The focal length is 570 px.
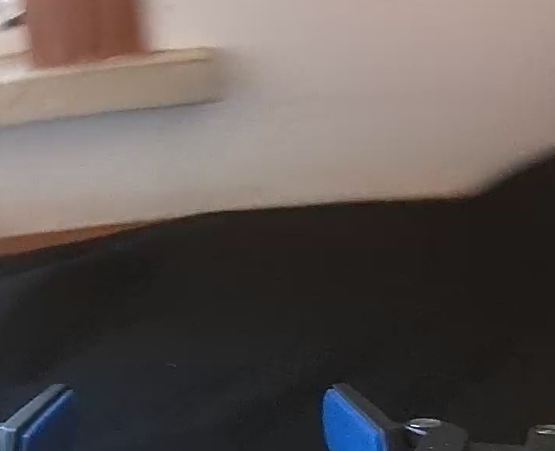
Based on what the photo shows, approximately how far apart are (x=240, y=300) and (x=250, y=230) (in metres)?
0.07

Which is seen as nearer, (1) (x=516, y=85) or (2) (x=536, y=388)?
(2) (x=536, y=388)

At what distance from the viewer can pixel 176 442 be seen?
202mm

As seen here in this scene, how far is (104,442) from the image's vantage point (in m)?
0.20

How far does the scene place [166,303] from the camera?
0.27 metres

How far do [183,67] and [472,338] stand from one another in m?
0.22

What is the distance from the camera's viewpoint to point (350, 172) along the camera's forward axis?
1.274 ft

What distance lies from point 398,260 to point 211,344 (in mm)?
121

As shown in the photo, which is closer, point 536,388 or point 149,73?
point 536,388

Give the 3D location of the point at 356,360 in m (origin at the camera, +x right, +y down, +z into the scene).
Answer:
(0.035, 0.058, 0.242)

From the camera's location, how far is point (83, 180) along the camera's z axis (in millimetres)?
359

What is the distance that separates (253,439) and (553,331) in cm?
15.8

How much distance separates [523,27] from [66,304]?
349 millimetres

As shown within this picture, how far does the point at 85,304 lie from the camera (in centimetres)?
26.9

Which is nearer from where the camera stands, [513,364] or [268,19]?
[513,364]

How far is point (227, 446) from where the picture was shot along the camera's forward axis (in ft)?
0.66

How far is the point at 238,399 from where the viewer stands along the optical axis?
223 millimetres

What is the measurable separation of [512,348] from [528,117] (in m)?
0.21

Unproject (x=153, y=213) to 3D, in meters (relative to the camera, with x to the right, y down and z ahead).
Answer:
(-0.082, -0.008, 0.375)

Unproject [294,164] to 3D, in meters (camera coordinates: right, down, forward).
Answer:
(0.012, -0.040, 0.380)

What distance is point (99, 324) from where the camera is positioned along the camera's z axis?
258 mm
